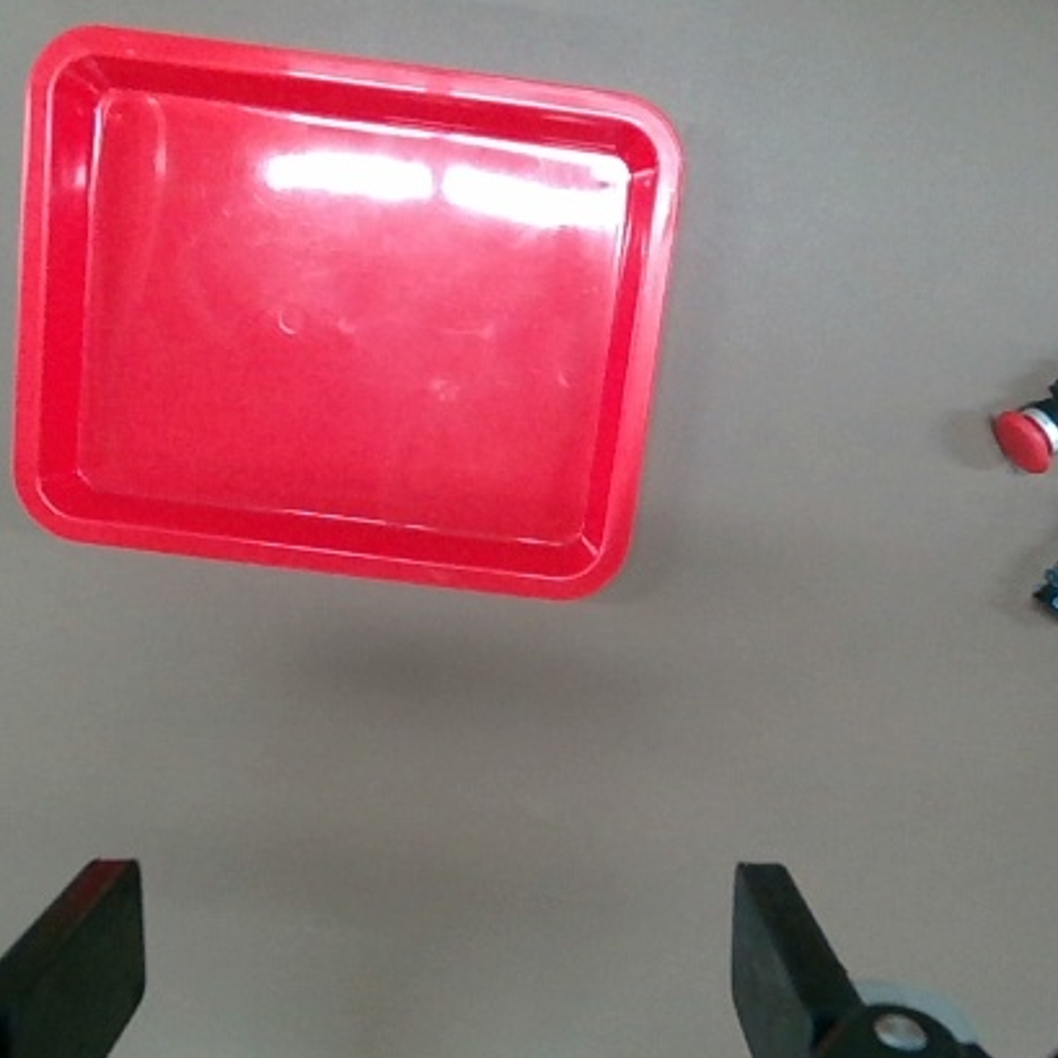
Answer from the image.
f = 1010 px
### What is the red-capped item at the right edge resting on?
The plain grey surface

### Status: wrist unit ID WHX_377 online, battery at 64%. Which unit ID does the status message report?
WHX_377

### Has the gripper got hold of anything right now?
No, nothing

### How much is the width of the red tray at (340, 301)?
32.9 cm

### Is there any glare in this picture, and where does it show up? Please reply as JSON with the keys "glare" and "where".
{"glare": true, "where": "inside the red tray"}

